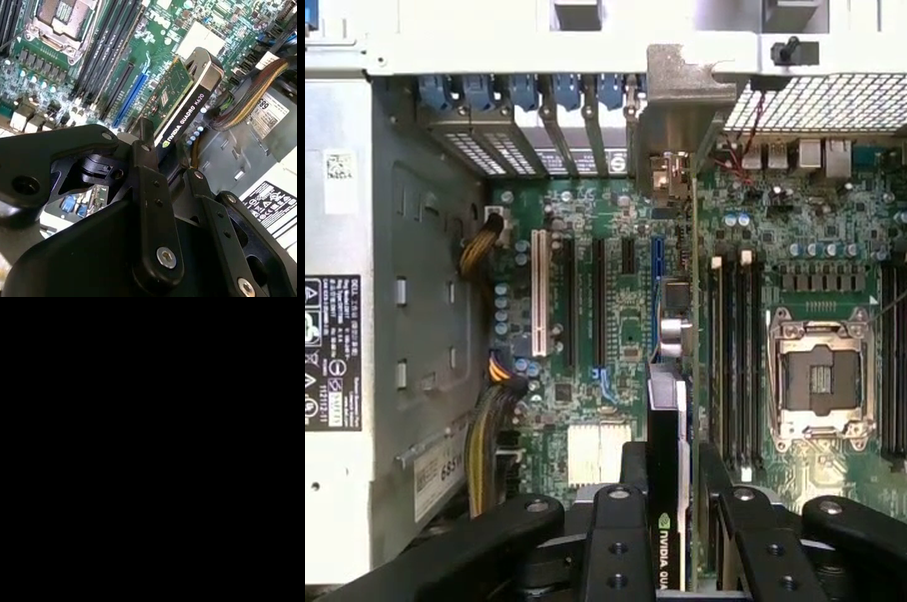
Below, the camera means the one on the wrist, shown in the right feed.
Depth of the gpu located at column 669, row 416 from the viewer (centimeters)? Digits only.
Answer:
14.1
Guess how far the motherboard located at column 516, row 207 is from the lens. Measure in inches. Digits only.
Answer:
13.8
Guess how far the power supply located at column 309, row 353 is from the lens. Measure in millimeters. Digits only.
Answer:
210
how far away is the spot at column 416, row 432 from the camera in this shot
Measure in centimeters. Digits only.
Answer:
25.0
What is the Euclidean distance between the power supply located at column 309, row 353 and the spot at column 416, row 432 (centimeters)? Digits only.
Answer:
6.5
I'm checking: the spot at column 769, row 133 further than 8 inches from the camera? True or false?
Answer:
true
